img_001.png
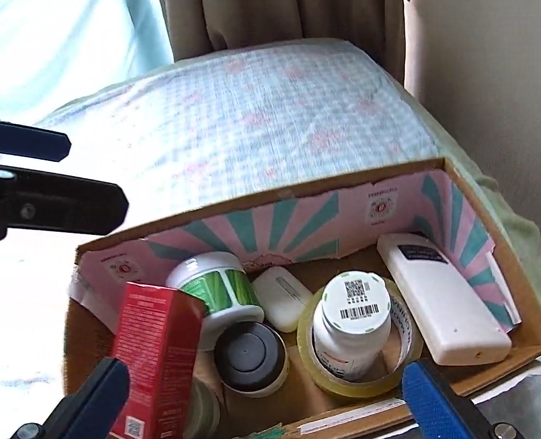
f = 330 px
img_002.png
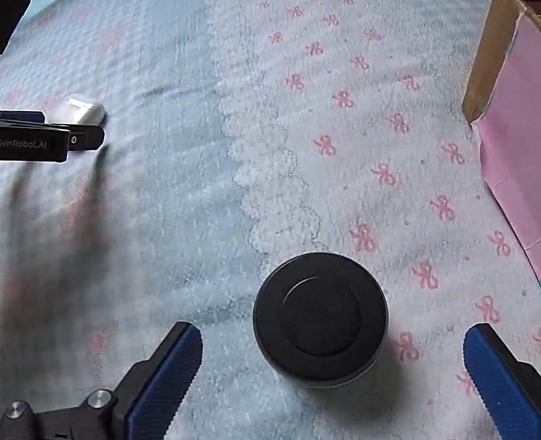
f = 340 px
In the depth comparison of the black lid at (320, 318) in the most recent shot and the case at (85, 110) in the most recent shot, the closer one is the black lid.
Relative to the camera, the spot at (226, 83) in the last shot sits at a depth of 245 mm.
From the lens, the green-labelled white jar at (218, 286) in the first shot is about 237 mm away.
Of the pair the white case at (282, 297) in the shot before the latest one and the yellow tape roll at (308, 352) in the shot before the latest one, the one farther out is the white case.
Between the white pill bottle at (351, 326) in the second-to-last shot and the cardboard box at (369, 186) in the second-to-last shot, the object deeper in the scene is the cardboard box.
